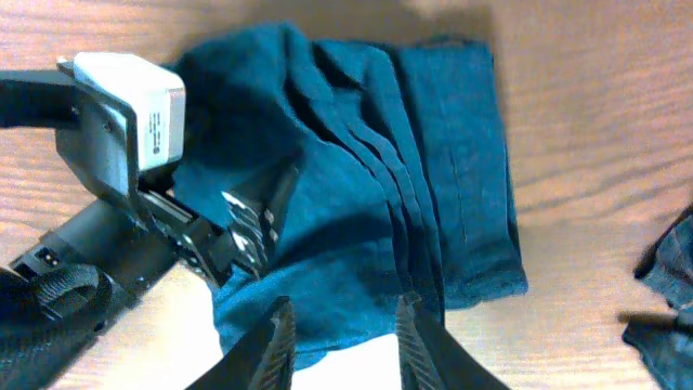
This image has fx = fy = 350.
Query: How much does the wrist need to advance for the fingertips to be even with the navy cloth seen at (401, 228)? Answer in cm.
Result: 17.5 cm.
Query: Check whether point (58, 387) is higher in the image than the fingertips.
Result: No.
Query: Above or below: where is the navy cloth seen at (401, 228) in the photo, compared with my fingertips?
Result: The navy cloth seen at (401, 228) appears above the fingertips in the photo.
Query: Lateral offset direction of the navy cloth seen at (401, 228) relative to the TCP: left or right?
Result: Right, that's it.
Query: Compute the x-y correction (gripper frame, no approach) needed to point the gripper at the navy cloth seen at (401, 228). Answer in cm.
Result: It's 4.6 cm to the right and 7.2 cm down.
